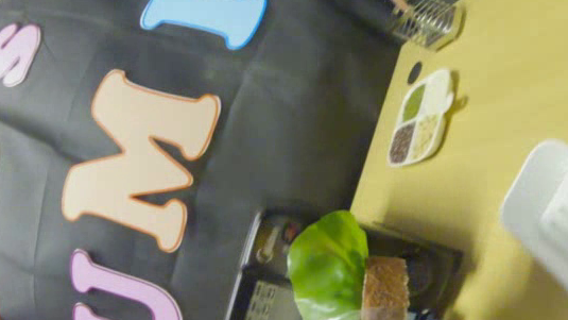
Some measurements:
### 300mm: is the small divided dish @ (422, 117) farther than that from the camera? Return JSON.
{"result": true}

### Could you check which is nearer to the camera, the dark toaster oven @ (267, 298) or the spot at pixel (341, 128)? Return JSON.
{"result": "dark toaster oven @ (267, 298)"}

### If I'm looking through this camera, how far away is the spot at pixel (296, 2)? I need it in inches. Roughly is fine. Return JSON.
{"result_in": 29}

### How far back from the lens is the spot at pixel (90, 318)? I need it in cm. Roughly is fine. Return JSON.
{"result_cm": 69}

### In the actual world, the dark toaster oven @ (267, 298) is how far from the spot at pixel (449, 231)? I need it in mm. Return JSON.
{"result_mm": 220}

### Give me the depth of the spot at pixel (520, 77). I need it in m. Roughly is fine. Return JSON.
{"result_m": 0.29}

